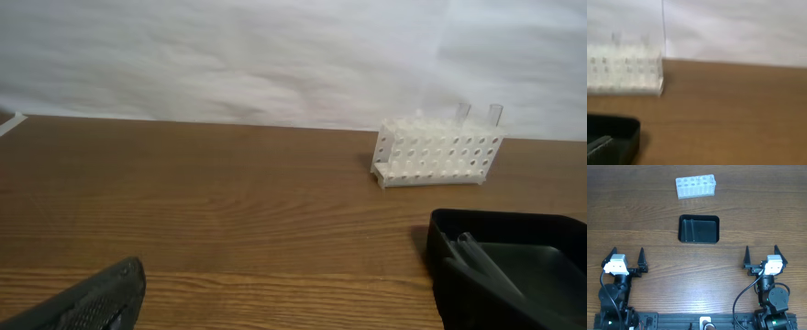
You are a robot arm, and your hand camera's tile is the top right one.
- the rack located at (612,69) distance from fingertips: 0.420 meters
